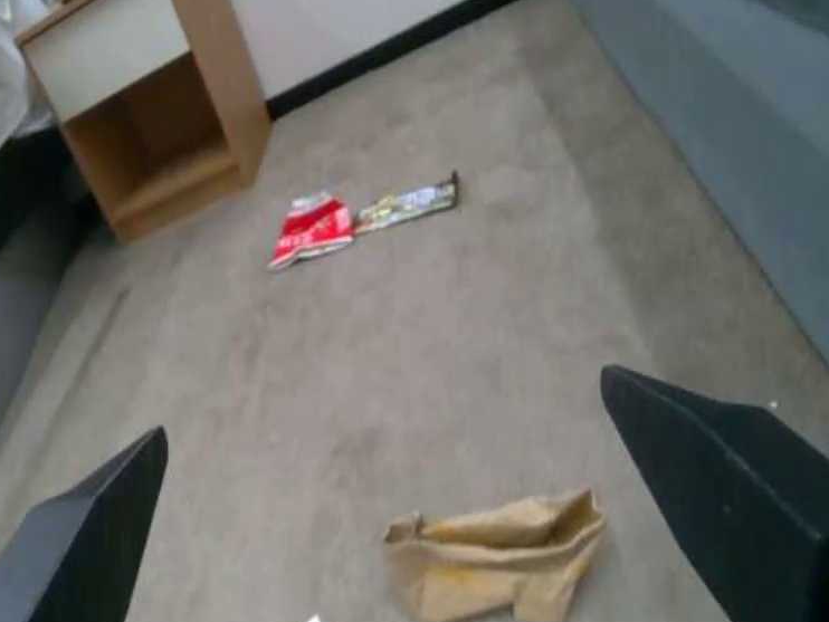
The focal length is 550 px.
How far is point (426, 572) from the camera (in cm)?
48.4
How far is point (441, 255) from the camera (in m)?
0.837
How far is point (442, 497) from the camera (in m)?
0.570
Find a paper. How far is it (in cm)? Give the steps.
Pixel: (493, 561)
Opposite edges: (396, 585), (594, 554)
Size in pixels = √((594 − 396)² + (585 − 554)²) = 200 px
True size ≈ 16.6 cm
Depth = focal length × true size / size in pixels = 550 × 16.6 / 200 = 45.6 cm
